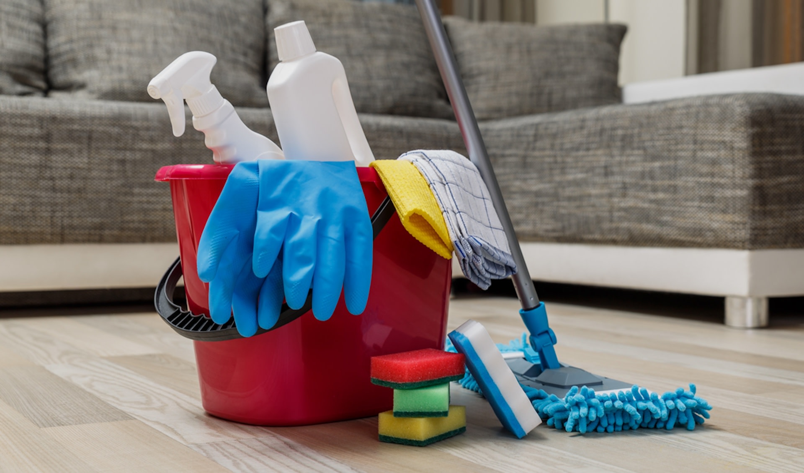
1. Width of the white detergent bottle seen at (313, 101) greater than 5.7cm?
Yes
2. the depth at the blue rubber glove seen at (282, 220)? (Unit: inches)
51.5in
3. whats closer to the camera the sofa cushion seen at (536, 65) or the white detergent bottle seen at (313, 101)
The white detergent bottle
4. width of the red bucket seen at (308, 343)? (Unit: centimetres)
30.4cm
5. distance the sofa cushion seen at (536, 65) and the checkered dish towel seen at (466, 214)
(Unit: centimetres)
198.2cm
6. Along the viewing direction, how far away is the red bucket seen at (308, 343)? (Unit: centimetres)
140.9cm
